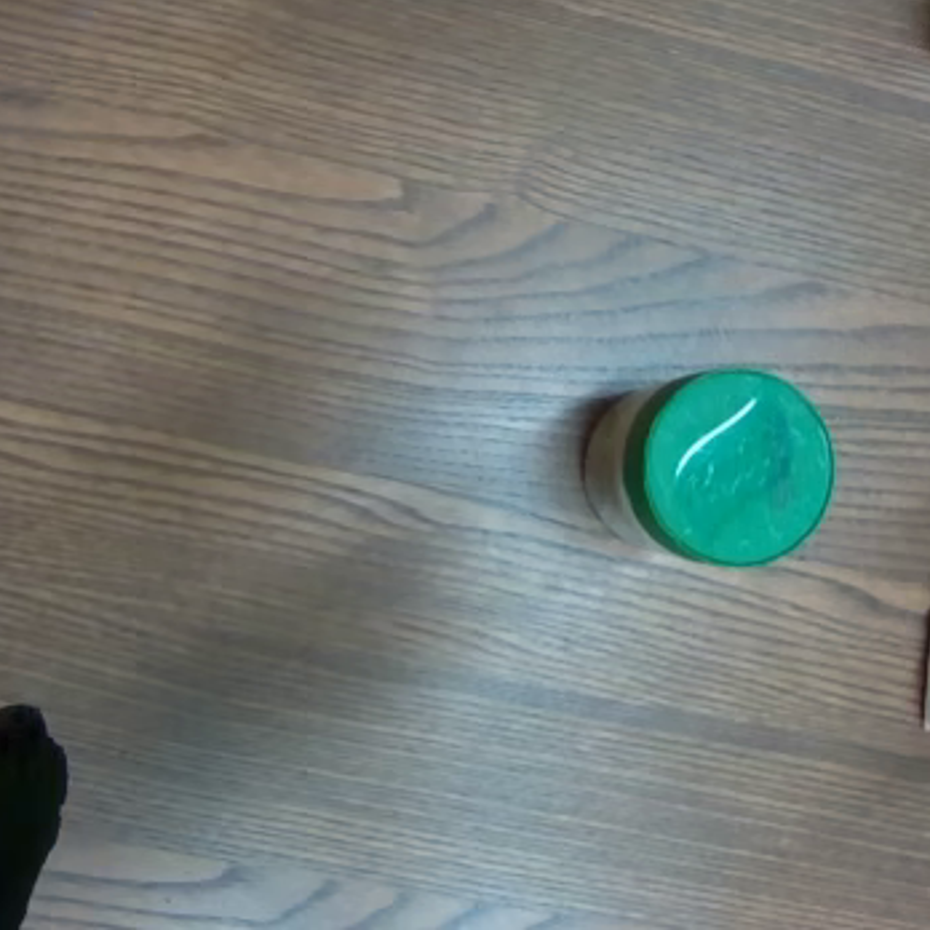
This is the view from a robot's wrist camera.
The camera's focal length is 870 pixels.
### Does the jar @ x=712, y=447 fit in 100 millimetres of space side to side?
yes

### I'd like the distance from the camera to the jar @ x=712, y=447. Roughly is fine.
about 28 centimetres

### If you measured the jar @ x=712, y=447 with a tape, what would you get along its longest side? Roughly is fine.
about 9 centimetres

